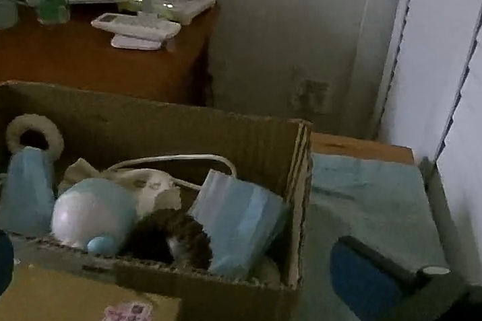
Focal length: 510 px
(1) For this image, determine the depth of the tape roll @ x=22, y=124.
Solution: Depth: 362 millimeters.
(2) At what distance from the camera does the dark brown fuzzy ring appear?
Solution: Its depth is about 266 millimeters.
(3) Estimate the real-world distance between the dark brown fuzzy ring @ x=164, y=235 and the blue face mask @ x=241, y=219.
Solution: About 45 millimeters apart.
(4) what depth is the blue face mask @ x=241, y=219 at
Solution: I'd estimate 280 millimeters.
